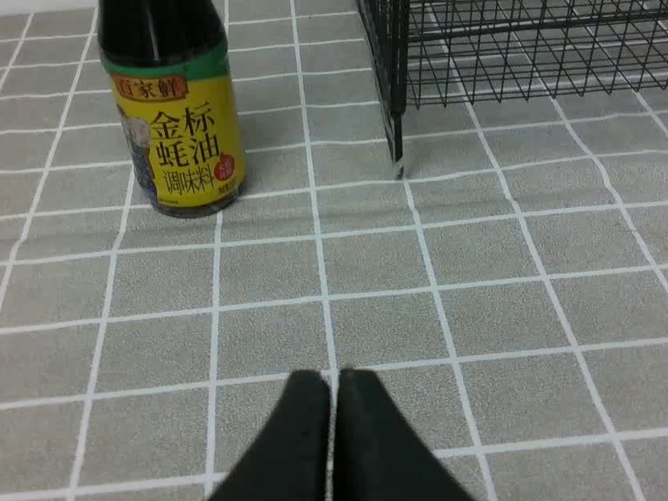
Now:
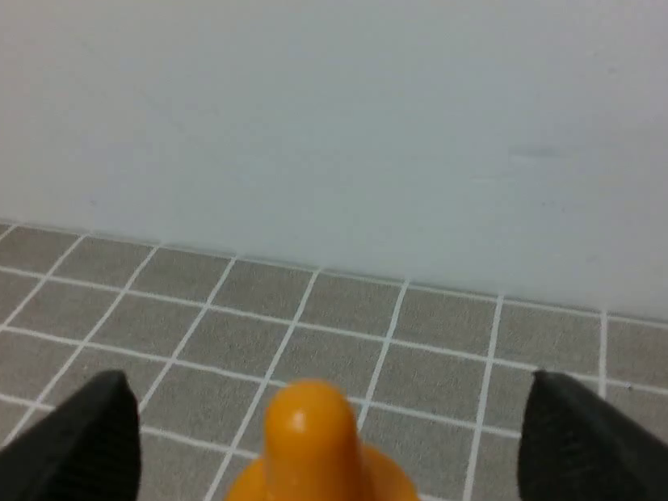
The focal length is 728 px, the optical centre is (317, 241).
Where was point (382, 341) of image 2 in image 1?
hidden
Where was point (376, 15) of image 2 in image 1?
out of view
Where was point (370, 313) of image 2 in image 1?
hidden
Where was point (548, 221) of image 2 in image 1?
out of view
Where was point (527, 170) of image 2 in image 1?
out of view
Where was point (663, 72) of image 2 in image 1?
out of view
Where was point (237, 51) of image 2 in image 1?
out of view
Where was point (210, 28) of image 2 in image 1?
out of view
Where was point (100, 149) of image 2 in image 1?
out of view
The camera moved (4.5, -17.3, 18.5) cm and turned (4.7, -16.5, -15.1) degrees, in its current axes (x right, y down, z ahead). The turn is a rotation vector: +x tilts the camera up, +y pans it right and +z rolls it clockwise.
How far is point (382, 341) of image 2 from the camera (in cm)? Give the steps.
Same point in image 1: hidden, so can't triangulate
Depth ≈ 37.1 cm
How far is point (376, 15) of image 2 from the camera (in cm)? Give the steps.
Same point in image 1: out of view, so can't triangulate
Depth ≈ 31.4 cm
